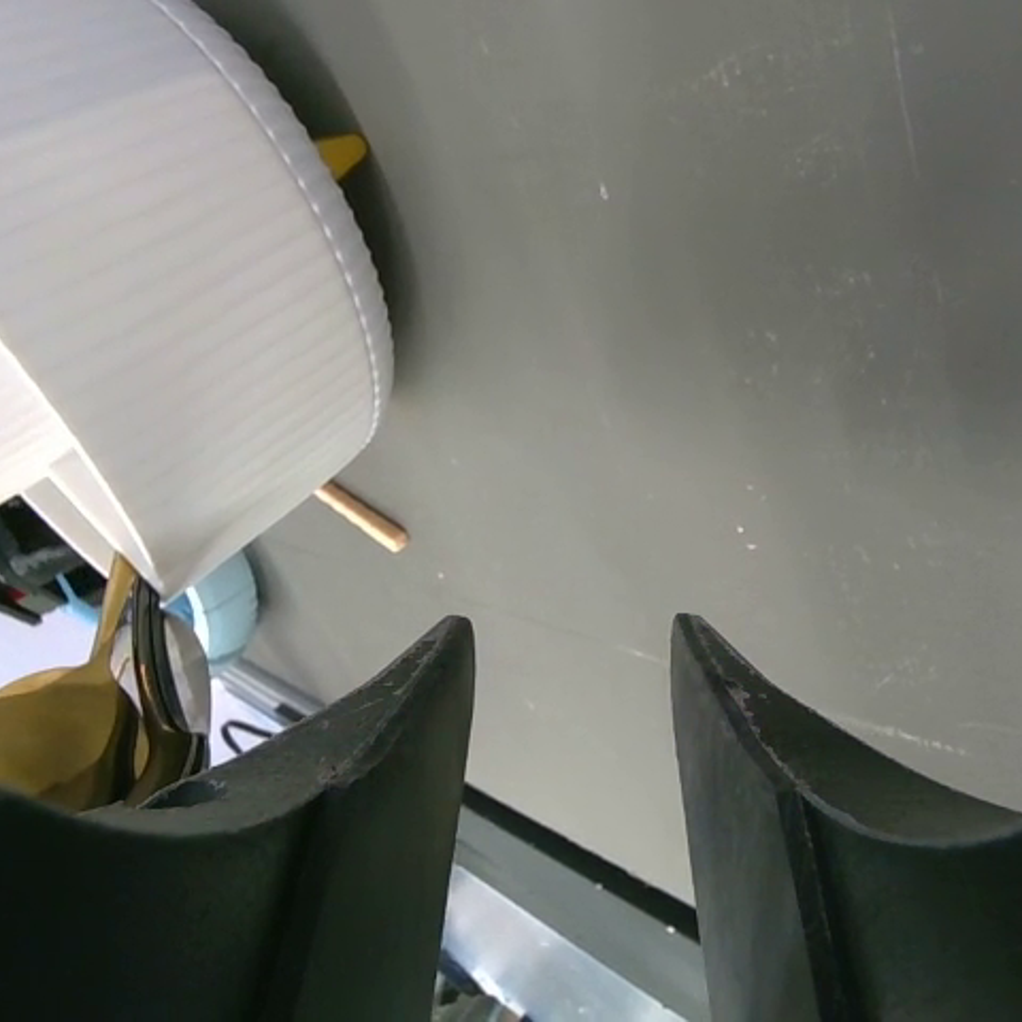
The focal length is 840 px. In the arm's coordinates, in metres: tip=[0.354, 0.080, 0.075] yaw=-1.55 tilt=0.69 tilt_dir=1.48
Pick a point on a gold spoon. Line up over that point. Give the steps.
Gold spoon: at (54, 735)
Where the gripper would land: (752, 453)
Error right in the image ≈ -0.084 m
Error up in the image ≈ -0.037 m
Image right, in the arm's axes = (cos(yaw), sin(yaw)) = (cos(-1.55), sin(-1.55)) = (0.021, -1.000)
Image up, in the arm's axes = (-sin(yaw), cos(yaw)) = (1.000, 0.021)
Move = error right × image right + error up × image up = -0.084 × (0.021, -1.000) + (-0.037) × (1.000, 0.021) = (-0.039, 0.083) m
Target = tip + move = (0.354, 0.080) + (-0.039, 0.083) = (0.315, 0.163) m
Distance to move = √((-0.039)² + 0.083²) = 0.092 m
Lined up to begin with (within 0.02 m)? 0.092 ≥ 0.02, so no
